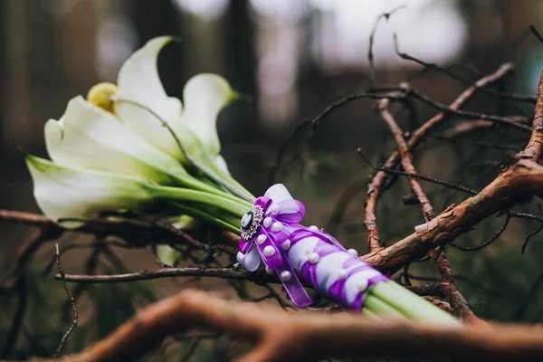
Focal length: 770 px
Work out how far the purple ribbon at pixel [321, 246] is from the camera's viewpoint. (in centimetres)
46.8cm
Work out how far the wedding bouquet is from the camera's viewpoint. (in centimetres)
59.3cm
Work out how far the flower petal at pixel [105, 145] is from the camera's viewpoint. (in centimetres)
60.8cm
